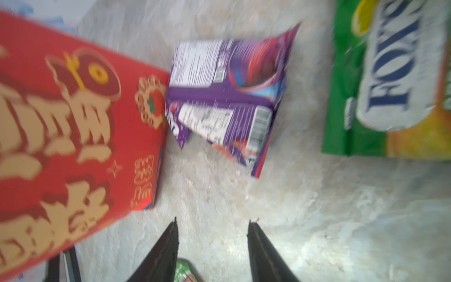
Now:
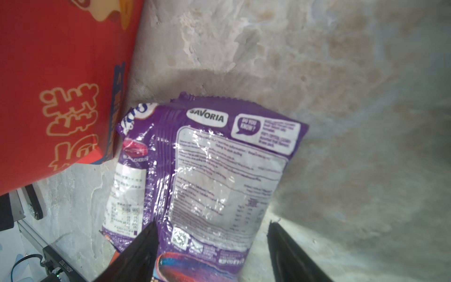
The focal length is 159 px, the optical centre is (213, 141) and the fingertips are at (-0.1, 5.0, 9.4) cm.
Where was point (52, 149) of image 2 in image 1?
[134, 191]
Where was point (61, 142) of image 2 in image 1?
[138, 186]
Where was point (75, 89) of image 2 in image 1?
[146, 158]
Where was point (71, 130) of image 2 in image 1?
[142, 180]
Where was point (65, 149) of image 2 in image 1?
[138, 192]
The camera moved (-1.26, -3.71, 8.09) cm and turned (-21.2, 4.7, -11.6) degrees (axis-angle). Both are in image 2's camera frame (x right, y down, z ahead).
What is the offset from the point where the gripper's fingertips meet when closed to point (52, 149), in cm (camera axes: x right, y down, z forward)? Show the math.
In image 1: (134, 191)
Lens distortion: small
With the camera's turn undone = (134, 191) rotated by (21.2, -4.7, 11.6) degrees = (117, 113)
Disparity in x = 117 - 52 = 65 px
Pixels from centre = 117 - 213 = -96 px
Depth = (focal length * move right - pixels from centre * move ahead) / disparity = (159 * (-1.26) - (-96) * 8.09) / 65 = (-200.34 - (-776.64)) / 65 = 576.3 / 65 = 8.9 cm
Right of the camera = (x - centre x) * depth / focal length = (52 - 213) * 8.9 / 159 = -9.0 cm
Down from the camera = (y - centre y) * depth / focal length = (149 - 141) * 8.9 / 159 = 0.4 cm
From the fingertips = (right, down, depth) - fingertips = (-9.0, 0.4, 8.9) - (-0.1, 5.0, 9.4) = (-8.9, -4.6, -0.5) cm
Between the fingers? no
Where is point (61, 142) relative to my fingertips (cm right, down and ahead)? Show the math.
In image 1: (138, 186)
Lens distortion: small
With the camera's turn undone = (138, 186) rotated by (21.2, -4.7, 11.6) degrees = (121, 109)
Disparity in x = 121 - 61 = 60 px
Pixels from centre = 121 - 213 = -92 px
Depth = (focal length * move right - pixels from centre * move ahead) / disparity = (159 * (-1.26) - (-92) * 8.09) / 60 = (-200.34 - (-744.28)) / 60 = 543.94 / 60 = 9.1 cm
Right of the camera = (x - centre x) * depth / focal length = (61 - 213) * 9.1 / 159 = -8.7 cm
Down from the camera = (y - centre y) * depth / focal length = (142 - 141) * 9.1 / 159 = 0.1 cm
From the fingertips = (right, down, depth) - fingertips = (-8.7, 0.1, 9.1) - (-0.1, 5.0, 9.4) = (-8.6, -4.9, -0.3) cm
Between the fingers? no
